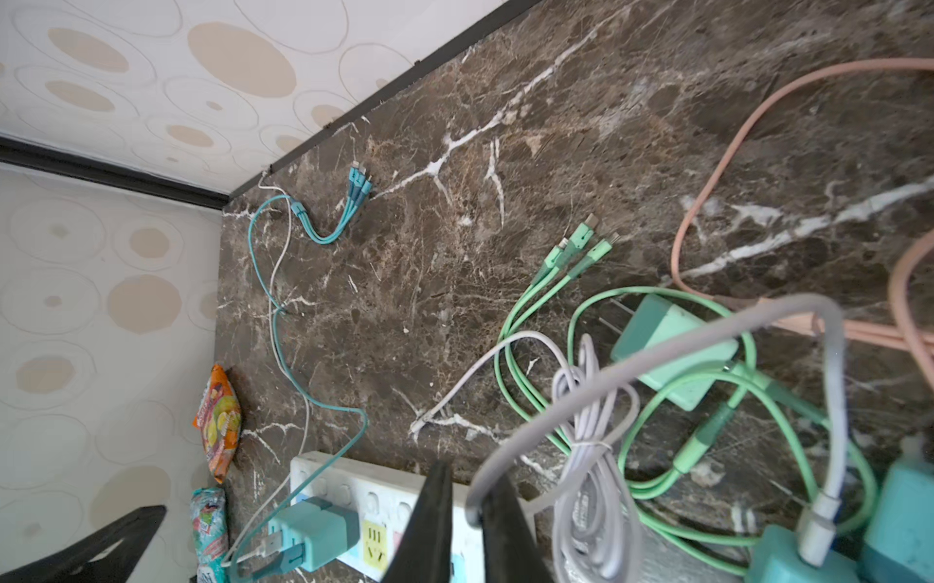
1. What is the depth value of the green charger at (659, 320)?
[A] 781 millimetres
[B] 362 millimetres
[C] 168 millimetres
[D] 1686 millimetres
C
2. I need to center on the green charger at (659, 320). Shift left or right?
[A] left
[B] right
B
